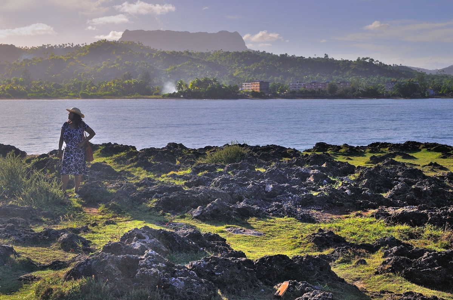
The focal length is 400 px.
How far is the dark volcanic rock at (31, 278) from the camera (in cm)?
469.5
